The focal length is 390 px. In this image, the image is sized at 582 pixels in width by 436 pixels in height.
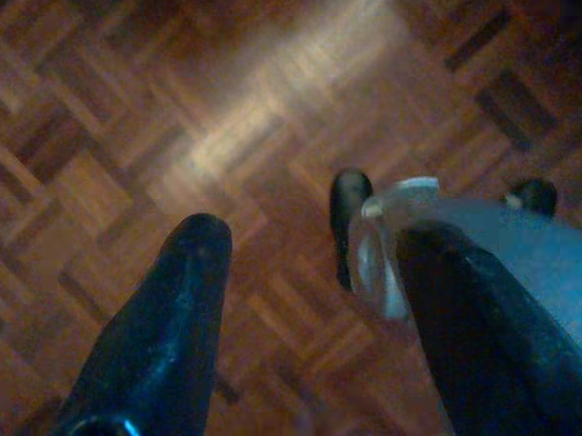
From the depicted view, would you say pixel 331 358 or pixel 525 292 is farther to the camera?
pixel 331 358

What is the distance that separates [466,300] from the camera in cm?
7.0

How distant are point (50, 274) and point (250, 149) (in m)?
0.418

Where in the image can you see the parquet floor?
(125, 129)

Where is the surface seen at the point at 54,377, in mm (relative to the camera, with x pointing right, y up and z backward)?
(-430, -290, -699)

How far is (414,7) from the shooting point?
1.995ft

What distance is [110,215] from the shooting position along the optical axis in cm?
66.1

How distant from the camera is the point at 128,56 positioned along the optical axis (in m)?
0.628

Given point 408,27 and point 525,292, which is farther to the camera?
point 408,27

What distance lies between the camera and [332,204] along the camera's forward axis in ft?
2.050

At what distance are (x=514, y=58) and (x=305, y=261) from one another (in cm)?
46.9

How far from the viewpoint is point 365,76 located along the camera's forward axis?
61.9cm

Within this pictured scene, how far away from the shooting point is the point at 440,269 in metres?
0.080

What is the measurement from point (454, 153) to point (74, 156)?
634 millimetres

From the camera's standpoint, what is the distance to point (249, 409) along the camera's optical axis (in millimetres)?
695

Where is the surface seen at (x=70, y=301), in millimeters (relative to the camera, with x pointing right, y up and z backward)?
(-393, -148, -682)

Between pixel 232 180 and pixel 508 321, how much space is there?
601mm
